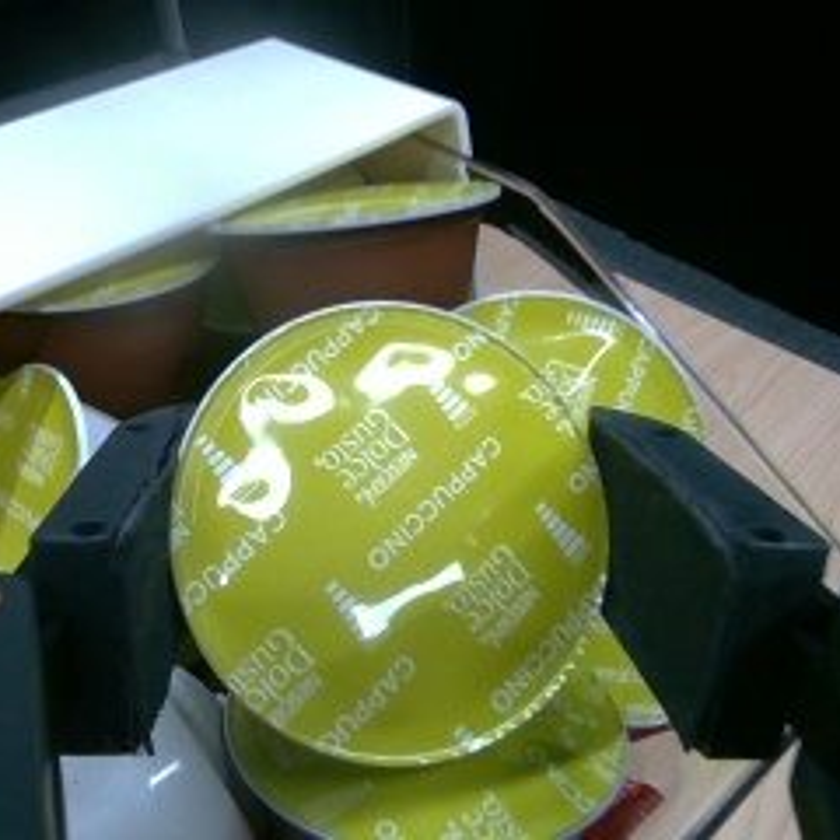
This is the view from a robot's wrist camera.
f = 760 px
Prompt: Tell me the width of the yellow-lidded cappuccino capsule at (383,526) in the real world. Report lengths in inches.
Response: 1.8

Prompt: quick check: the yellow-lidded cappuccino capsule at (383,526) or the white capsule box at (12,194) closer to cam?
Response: yellow-lidded cappuccino capsule

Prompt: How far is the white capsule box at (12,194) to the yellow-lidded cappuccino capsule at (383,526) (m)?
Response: 0.098

